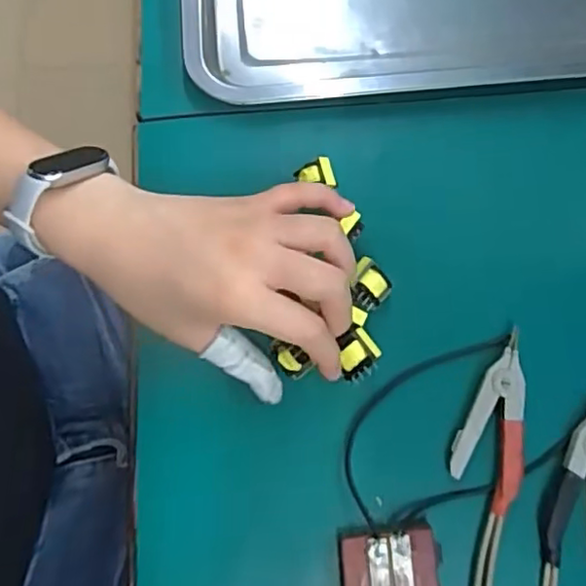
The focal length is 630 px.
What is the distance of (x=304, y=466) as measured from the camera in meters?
0.381

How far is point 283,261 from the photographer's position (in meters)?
0.322

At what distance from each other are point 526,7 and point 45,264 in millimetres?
408

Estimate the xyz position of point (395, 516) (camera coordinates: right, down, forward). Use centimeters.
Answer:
(5.7, 11.6, 36.9)

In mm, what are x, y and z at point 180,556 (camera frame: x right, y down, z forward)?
(-57, 132, 374)

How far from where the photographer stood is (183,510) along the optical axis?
1.241 ft

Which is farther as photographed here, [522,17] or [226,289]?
[522,17]

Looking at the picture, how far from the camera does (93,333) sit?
1.651 feet

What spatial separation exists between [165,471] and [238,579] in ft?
0.217

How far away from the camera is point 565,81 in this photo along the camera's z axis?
396mm

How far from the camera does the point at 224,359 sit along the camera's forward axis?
0.357 m

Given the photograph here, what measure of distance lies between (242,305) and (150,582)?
15.6 centimetres

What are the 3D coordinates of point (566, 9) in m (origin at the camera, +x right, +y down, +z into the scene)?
(0.199, -0.205, 0.411)

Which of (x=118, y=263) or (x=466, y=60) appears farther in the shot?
(x=466, y=60)

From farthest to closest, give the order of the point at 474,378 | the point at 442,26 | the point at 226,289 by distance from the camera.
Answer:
the point at 442,26, the point at 474,378, the point at 226,289

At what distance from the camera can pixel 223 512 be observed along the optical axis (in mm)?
379

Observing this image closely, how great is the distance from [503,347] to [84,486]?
0.288 m

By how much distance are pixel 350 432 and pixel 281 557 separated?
71 millimetres

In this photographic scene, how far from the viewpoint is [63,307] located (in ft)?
1.639

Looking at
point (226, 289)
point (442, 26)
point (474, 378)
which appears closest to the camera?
point (226, 289)

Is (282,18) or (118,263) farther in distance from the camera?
(282,18)

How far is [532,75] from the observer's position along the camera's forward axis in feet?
1.276

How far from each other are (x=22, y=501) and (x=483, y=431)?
0.922ft
